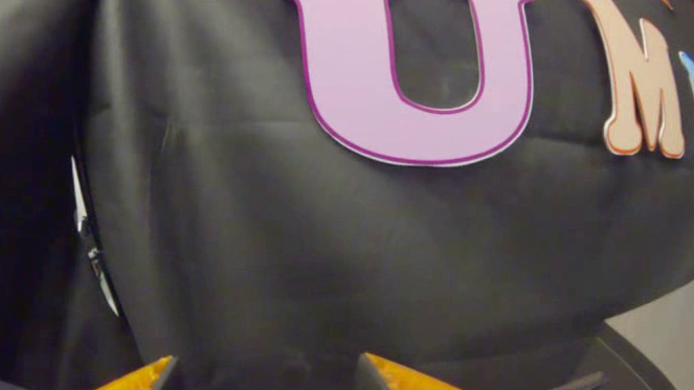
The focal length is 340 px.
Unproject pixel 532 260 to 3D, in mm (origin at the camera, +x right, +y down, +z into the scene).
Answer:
(256, 92, 409)

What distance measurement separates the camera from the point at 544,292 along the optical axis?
0.42m

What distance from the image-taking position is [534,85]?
345mm

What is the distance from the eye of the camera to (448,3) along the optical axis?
32.6cm

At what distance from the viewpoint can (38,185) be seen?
0.23 metres

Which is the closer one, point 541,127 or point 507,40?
point 507,40

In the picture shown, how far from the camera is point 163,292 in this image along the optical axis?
1.057ft

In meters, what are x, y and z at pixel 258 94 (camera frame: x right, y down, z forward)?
(-0.098, -0.136, 0.374)

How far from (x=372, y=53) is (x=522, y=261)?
347mm

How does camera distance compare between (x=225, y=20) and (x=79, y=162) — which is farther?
(x=225, y=20)

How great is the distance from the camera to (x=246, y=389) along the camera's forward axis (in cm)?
41.7

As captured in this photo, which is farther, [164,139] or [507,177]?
[507,177]

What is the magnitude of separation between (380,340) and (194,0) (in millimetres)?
585

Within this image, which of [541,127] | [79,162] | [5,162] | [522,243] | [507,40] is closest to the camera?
[5,162]

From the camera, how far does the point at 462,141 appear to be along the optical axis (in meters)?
0.37

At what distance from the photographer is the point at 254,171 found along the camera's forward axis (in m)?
0.39

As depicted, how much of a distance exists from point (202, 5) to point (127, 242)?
1.144ft

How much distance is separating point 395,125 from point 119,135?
29.1 cm

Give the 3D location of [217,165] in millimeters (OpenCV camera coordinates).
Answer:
(-152, -42, 384)

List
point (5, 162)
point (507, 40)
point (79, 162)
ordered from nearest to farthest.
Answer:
point (5, 162), point (79, 162), point (507, 40)

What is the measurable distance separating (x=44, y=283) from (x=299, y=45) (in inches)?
16.32

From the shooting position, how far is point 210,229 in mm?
391

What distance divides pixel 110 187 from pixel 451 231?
15.34 inches
